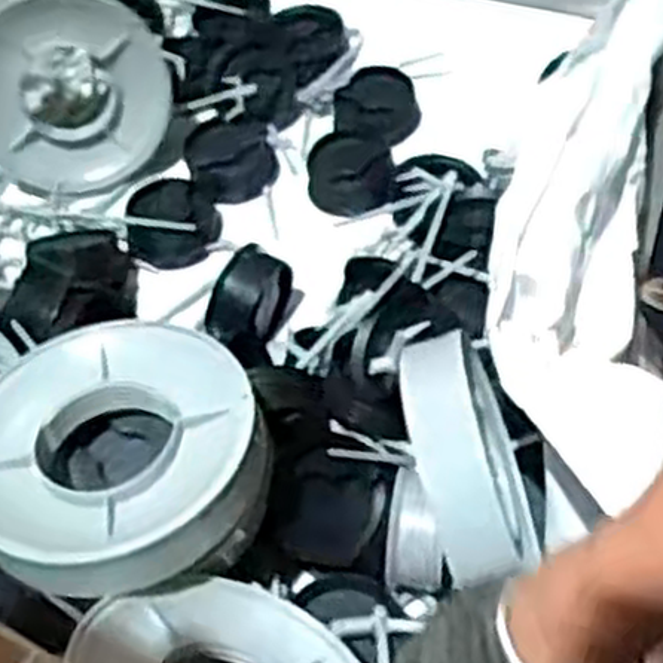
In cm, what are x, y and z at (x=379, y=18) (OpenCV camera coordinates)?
(4.5, -29.0, 105.5)

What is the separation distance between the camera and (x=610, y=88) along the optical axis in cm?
66.0

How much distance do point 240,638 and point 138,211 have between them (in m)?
0.433

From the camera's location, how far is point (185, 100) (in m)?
1.008

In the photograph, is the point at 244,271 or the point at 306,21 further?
the point at 306,21

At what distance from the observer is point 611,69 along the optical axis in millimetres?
668

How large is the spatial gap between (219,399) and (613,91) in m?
0.290

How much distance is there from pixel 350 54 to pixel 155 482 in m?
0.569

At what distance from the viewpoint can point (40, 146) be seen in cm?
92.7

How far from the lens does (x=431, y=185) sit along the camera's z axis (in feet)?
2.869

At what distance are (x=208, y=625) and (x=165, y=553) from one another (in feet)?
0.140

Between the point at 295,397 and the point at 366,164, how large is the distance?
0.274 meters

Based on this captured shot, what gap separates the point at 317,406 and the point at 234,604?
154 millimetres

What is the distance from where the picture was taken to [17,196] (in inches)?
37.43

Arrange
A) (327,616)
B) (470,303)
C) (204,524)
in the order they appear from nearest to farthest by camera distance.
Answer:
(204,524)
(327,616)
(470,303)

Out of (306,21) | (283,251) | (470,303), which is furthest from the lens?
(306,21)

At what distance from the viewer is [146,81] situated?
908mm

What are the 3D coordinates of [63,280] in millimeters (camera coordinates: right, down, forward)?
(-187, -36, 796)

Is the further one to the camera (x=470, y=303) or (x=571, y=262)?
(x=470, y=303)

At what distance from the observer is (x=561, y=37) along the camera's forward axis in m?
1.005

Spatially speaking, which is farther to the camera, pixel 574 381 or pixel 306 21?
pixel 306 21

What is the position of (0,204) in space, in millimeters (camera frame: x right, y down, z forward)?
(-270, -104, 930)

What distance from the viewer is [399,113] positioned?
95.2 cm
